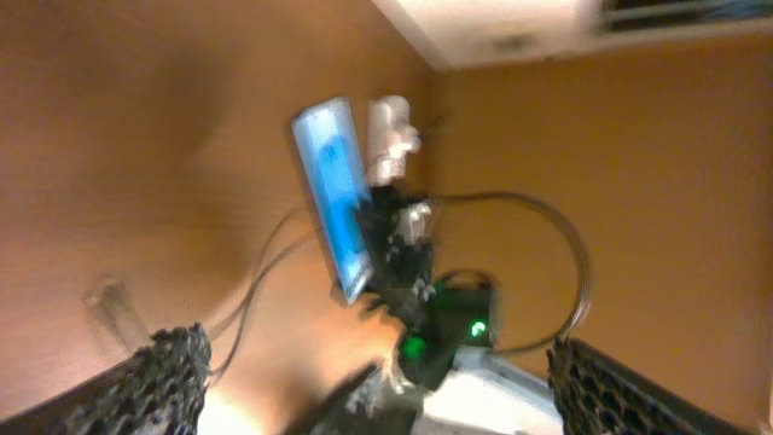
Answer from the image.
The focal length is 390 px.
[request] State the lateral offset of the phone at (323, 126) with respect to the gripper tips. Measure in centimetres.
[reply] 5.2 centimetres to the left
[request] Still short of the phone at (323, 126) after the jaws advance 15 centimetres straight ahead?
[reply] yes
